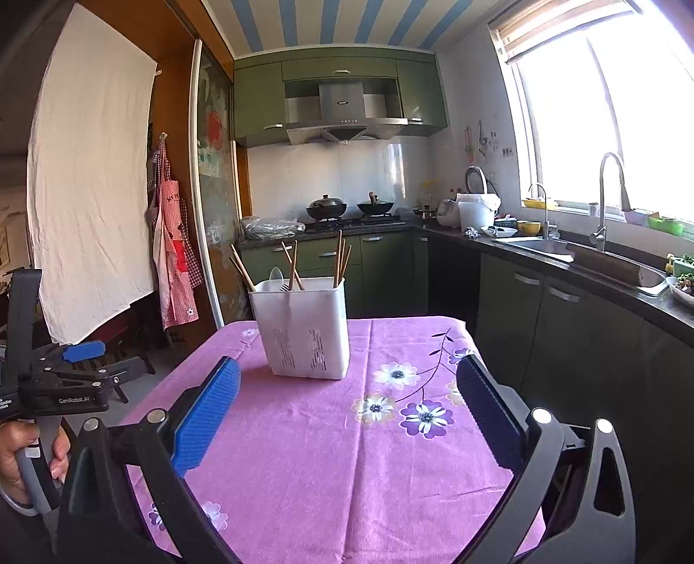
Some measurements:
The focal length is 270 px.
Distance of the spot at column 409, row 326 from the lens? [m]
0.571

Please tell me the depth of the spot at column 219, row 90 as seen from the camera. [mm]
1370

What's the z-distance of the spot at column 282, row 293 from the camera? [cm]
37.8

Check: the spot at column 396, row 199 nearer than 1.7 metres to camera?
No

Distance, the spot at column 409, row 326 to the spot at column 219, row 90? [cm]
198.5

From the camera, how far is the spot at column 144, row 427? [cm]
5.8

